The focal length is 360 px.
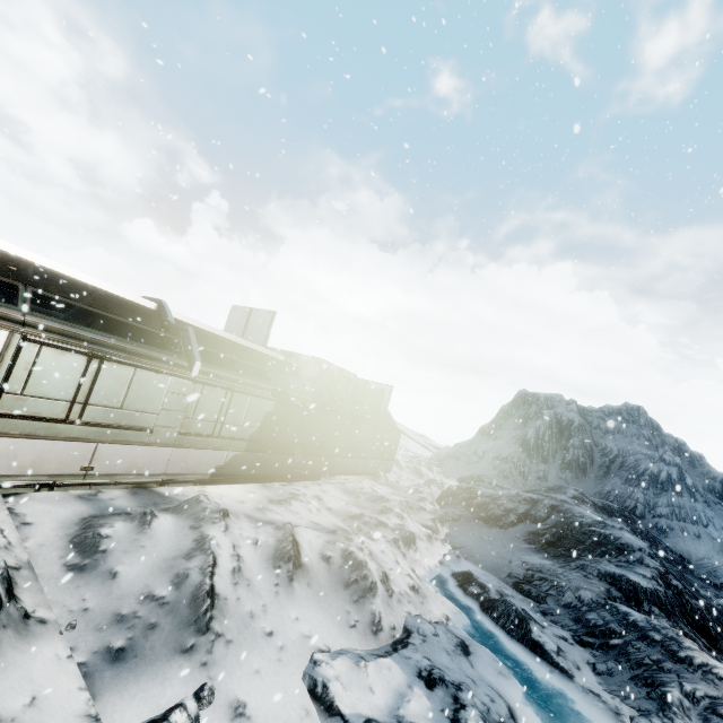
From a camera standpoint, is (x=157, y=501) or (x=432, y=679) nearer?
(x=432, y=679)

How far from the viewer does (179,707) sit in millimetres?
4410

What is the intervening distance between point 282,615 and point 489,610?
615 centimetres

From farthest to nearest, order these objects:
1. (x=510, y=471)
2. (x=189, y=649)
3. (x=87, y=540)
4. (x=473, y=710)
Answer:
(x=510, y=471) > (x=87, y=540) > (x=473, y=710) > (x=189, y=649)

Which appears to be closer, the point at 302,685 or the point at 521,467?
the point at 302,685

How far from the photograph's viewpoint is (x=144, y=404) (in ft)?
28.0

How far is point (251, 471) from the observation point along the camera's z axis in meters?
11.9

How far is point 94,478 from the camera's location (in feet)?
26.0

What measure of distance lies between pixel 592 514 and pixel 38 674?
70.3ft

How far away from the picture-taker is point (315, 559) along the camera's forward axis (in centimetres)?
823

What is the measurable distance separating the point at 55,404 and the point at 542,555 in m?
16.4

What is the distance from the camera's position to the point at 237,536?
24.9ft

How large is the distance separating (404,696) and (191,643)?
3.44 meters

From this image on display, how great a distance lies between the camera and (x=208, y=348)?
1105cm

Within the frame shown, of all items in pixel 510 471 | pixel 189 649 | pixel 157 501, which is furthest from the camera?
pixel 510 471

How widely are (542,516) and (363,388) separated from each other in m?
11.2

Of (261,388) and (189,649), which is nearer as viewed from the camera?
(189,649)

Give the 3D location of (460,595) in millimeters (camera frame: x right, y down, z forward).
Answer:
(2886, 6844, 10555)

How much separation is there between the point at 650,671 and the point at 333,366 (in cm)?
1431

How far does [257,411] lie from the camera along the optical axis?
38.1 feet

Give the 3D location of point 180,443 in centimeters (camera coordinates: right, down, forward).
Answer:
(-477, 216, 952)

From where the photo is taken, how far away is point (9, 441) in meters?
6.62

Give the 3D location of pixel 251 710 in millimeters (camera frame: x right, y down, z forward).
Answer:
(-1445, 4572, 4742)
